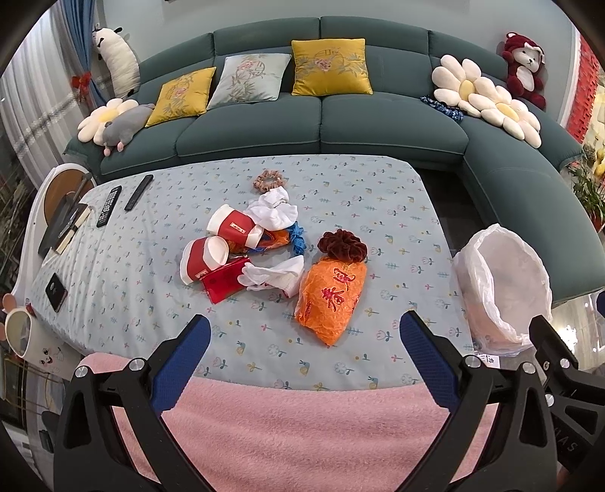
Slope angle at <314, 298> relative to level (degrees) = 23°
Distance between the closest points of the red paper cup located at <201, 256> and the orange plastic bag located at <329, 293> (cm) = 12.8 centimeters
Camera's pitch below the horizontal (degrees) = 52°
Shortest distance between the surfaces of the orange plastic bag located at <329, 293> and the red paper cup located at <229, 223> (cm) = 9.6 centimeters
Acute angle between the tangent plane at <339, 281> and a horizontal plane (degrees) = 15°
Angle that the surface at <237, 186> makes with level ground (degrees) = 0°
